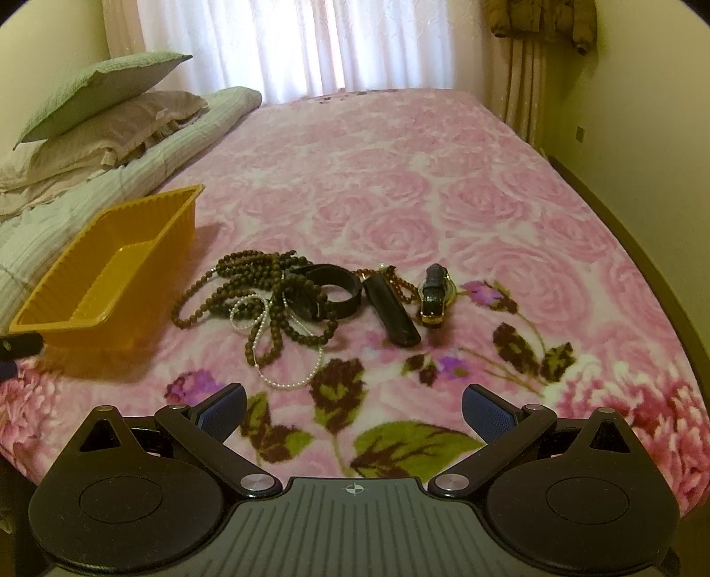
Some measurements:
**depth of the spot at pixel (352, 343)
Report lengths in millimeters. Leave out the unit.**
263

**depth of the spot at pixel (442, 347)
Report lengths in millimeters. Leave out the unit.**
247

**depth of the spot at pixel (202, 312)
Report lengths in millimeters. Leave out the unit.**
301

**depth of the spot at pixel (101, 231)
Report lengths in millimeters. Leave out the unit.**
404

